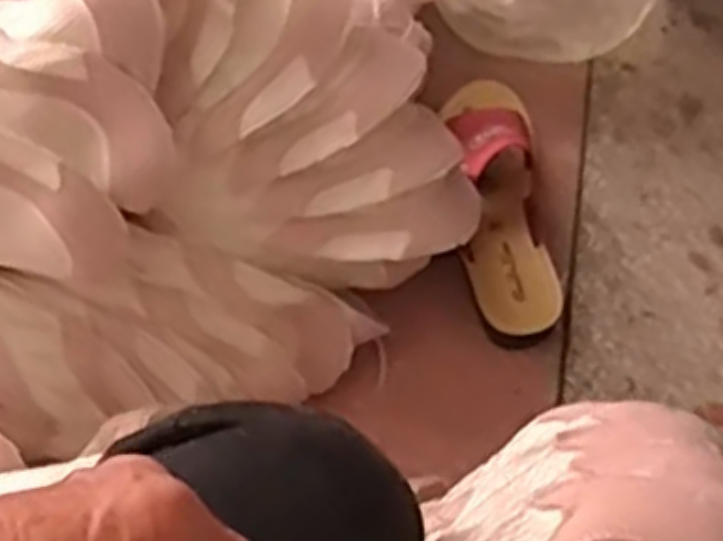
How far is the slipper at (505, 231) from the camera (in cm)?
89.6
